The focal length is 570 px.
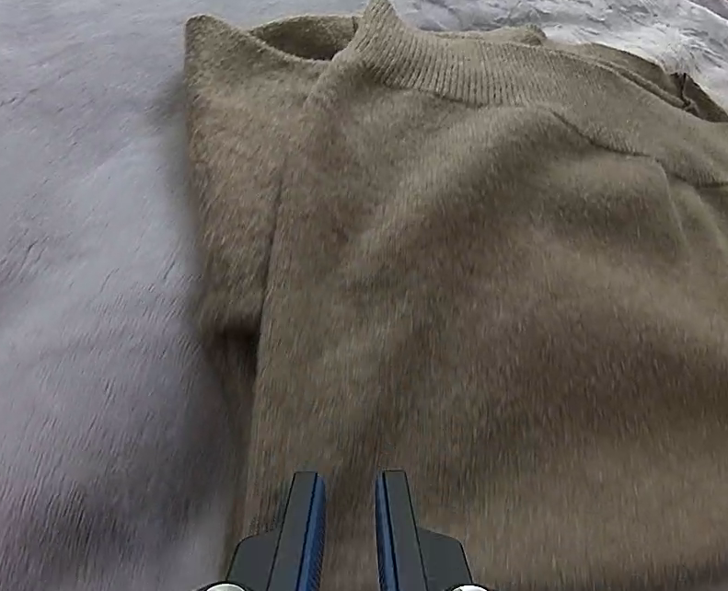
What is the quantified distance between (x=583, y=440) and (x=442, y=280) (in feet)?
0.218

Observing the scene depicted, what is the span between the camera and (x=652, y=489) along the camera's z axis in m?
0.159

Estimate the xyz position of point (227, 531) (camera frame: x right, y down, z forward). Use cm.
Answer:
(-3.5, 6.0, 13.4)

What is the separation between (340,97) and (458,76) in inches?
2.63

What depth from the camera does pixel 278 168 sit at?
0.185 meters

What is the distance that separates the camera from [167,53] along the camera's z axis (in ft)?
0.752

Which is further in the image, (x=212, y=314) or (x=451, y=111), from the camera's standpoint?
(x=451, y=111)

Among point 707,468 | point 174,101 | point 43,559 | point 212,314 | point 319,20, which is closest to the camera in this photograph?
point 43,559

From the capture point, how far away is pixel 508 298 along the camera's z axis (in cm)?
17.4

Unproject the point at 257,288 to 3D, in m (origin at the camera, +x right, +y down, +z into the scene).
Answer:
(-0.029, -0.002, 0.151)

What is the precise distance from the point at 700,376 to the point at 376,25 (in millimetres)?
201

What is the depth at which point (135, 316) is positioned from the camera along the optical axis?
15.0 cm

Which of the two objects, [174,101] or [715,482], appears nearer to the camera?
[715,482]

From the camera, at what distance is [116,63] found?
215 mm

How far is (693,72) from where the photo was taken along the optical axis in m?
0.346

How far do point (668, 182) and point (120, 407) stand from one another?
0.251 meters

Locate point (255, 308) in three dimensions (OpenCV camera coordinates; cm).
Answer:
(-2.9, 0.3, 14.9)

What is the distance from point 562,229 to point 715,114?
0.221m

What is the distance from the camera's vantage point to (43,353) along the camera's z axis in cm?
13.6

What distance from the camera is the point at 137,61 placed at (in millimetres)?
221

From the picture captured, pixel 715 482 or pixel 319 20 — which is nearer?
pixel 715 482

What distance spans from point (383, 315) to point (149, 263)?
0.071 metres

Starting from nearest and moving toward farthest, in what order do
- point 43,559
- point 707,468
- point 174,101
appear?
point 43,559
point 707,468
point 174,101
